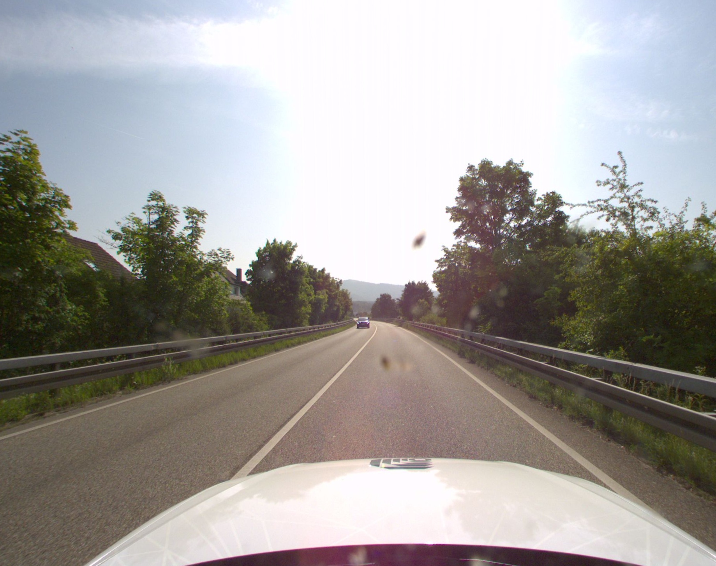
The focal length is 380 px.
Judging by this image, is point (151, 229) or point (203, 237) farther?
point (203, 237)

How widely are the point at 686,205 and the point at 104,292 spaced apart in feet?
45.9

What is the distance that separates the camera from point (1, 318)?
30.7 feet

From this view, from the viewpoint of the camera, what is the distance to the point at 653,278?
5775mm

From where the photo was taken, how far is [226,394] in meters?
8.52

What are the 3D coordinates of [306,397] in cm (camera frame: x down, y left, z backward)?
(238, 106, -795)

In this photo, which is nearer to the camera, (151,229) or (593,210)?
(593,210)

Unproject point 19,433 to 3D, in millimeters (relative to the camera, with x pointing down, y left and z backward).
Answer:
(2244, 4999, -6011)

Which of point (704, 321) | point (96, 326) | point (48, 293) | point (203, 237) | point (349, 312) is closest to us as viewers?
point (704, 321)

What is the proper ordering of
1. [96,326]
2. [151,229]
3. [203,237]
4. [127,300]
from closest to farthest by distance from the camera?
[96,326] < [127,300] < [151,229] < [203,237]

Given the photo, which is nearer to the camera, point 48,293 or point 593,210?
point 593,210

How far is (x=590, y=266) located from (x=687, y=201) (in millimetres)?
1807

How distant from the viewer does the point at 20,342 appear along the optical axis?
838cm

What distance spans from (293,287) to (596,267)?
76.8 feet

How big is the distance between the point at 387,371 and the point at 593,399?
704 centimetres

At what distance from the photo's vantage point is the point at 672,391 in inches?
145

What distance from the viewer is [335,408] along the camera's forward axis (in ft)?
22.1

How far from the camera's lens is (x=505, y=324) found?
13.7 metres

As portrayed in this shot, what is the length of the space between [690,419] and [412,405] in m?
4.32

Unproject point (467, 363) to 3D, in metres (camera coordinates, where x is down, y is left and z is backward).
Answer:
(2.72, -3.79, -12.43)

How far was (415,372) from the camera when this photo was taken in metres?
10.8

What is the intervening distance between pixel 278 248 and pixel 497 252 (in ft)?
57.1

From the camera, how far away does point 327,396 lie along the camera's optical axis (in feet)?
25.7
